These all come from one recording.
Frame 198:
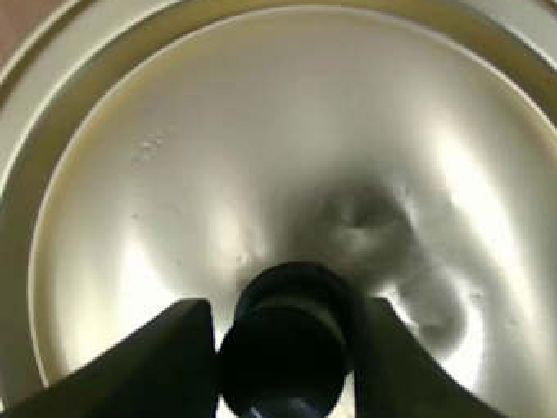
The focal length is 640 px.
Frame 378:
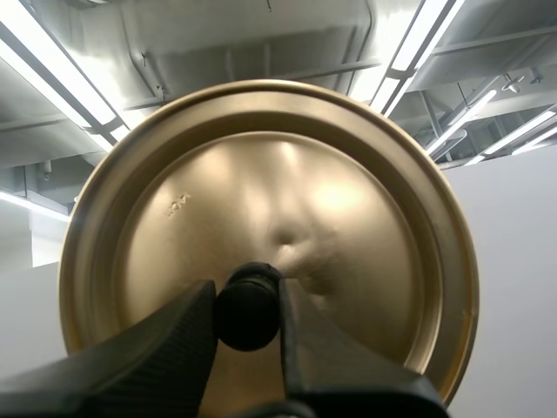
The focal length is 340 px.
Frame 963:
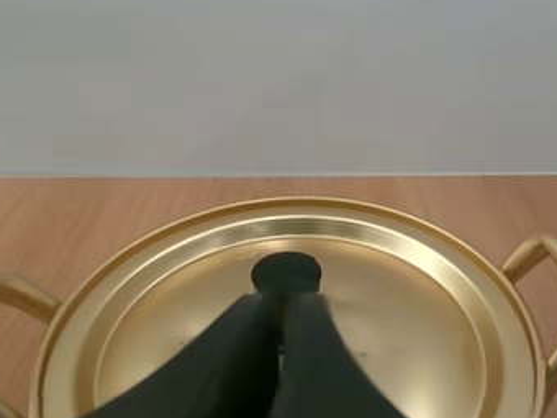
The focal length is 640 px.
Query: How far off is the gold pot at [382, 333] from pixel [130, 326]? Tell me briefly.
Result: It's about 9.5cm.
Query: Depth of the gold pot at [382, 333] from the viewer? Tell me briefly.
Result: Depth: 23.2cm.
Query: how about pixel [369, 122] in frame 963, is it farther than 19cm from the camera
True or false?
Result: True.
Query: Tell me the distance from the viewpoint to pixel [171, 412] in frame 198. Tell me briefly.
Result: 10.2cm or so.
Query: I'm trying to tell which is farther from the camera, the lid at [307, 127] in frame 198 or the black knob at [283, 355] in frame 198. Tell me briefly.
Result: The lid is the farther one.
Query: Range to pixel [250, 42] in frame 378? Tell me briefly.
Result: The depth is 202.0cm.
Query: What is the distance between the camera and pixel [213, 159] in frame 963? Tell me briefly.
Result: Somewhere near 44.5cm.
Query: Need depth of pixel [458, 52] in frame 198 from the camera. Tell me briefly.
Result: Approximately 13.4cm.
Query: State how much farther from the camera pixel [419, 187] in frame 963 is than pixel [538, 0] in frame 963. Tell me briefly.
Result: About 6.1cm.
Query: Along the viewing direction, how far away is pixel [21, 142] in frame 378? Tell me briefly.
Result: Around 252.5cm.
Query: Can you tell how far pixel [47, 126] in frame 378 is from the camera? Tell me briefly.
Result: About 241.0cm from the camera.
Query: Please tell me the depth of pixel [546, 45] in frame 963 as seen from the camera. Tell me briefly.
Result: Somewhere near 38.5cm.
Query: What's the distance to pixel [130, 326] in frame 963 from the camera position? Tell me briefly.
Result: 25.1cm, roughly.
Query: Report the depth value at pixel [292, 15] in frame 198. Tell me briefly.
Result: Somewhere near 14.0cm.
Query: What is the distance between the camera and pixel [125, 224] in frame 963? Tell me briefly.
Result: It's roughly 40.9cm from the lens.
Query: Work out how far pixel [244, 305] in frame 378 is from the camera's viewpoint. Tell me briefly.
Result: Its depth is about 12.3cm.
